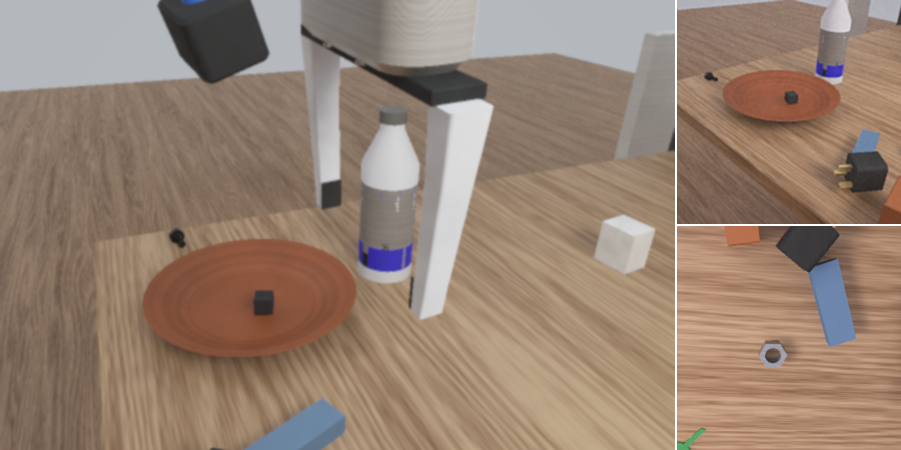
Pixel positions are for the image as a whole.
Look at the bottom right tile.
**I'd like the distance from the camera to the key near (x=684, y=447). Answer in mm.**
348 mm

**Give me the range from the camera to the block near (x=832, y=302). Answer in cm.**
30.6 cm

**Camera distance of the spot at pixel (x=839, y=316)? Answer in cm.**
31.1 cm

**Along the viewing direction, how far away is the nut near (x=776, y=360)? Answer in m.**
0.326 m

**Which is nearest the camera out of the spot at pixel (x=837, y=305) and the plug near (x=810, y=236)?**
The plug near (x=810, y=236)

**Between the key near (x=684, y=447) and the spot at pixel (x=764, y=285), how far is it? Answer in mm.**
209 mm

